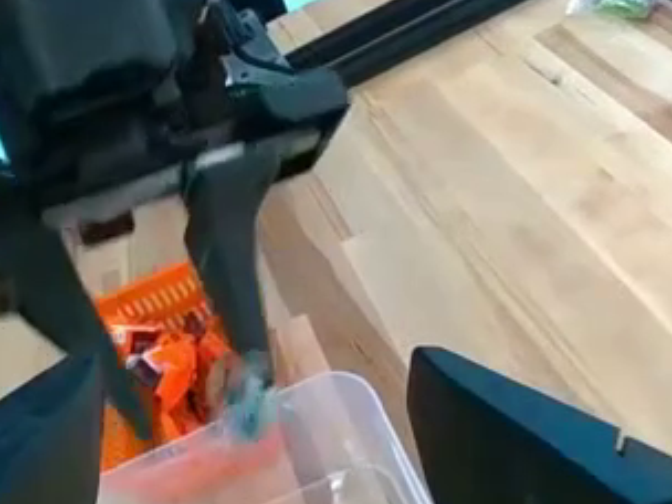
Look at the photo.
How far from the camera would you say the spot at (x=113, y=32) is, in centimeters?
~18.8 cm
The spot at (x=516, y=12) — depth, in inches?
~26.4 in
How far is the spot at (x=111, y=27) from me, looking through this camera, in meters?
~0.187 m
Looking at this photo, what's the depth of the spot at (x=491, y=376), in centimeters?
~10.0 cm
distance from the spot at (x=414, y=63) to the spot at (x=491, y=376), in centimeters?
~59.7 cm
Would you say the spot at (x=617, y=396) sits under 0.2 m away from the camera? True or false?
False
